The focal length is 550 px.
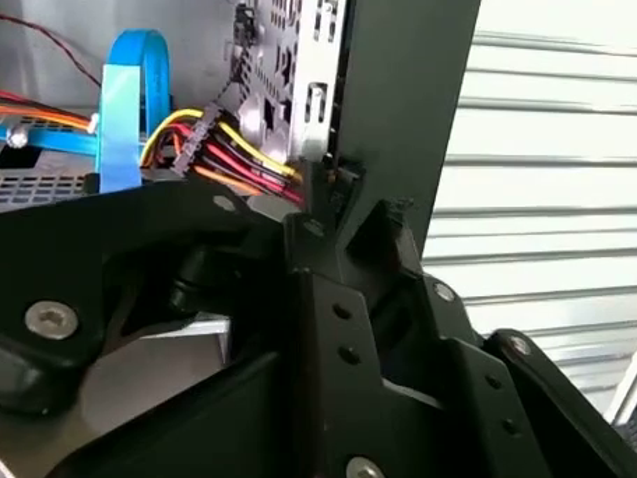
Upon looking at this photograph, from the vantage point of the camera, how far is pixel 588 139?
399mm

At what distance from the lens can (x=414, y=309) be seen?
12.1 centimetres

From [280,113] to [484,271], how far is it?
0.986 feet

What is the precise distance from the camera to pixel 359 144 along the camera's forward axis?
16.1 centimetres

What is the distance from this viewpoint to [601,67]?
1.216 ft

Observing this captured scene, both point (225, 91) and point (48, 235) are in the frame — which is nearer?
point (48, 235)

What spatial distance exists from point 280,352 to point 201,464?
0.027 meters

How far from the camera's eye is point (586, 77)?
0.371 meters

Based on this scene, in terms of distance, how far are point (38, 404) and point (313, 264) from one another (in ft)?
0.191

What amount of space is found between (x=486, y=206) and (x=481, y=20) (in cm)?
13.1

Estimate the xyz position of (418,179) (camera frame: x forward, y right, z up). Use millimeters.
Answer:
(171, 31, 18)

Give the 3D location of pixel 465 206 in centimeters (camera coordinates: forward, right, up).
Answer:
(40.0, 10.5, 2.3)

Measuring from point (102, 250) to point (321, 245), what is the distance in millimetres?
49

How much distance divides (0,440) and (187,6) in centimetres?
27.0

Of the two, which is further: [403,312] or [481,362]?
[403,312]

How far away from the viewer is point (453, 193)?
39.2cm

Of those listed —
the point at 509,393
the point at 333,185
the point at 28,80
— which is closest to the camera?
the point at 509,393

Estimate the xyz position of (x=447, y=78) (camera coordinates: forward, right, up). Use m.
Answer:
(0.158, 0.036, 0.045)

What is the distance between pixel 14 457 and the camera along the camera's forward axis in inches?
2.40

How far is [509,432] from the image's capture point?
0.277 feet

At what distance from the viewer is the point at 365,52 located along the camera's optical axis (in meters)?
0.149

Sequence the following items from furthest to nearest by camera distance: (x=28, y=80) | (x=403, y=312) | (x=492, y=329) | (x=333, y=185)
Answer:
(x=492, y=329)
(x=28, y=80)
(x=333, y=185)
(x=403, y=312)
